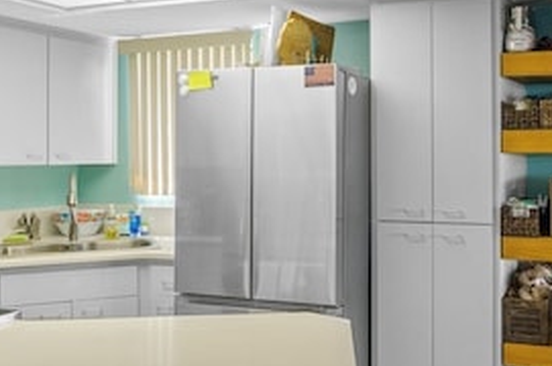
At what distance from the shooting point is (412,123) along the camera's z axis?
3.47 m

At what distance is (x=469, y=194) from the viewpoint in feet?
10.8

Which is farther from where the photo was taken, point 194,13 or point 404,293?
point 194,13

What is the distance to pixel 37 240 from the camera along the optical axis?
191 inches

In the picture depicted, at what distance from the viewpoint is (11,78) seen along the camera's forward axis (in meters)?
4.48

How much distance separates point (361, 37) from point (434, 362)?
1855mm

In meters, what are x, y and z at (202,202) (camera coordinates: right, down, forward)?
(-0.34, 0.10, 3.71)

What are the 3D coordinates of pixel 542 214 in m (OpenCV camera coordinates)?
(1.23, 0.14, 3.25)

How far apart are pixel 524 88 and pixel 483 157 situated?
57 cm

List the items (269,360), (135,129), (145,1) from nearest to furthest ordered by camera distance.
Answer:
(269,360) < (145,1) < (135,129)

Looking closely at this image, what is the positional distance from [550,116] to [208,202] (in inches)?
65.9

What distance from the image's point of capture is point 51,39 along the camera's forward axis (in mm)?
4720

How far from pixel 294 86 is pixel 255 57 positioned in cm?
54

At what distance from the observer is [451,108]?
3.36m

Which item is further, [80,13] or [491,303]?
[80,13]

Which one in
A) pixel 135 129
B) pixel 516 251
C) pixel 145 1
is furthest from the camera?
pixel 135 129

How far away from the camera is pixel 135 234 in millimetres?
4860

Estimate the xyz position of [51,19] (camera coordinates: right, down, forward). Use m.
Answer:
(-1.21, -0.90, 4.48)

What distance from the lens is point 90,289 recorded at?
4.17m

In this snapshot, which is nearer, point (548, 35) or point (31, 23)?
point (548, 35)

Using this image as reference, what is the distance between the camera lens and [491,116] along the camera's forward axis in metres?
3.24

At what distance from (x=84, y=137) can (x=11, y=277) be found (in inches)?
47.3

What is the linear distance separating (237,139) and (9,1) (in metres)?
1.41
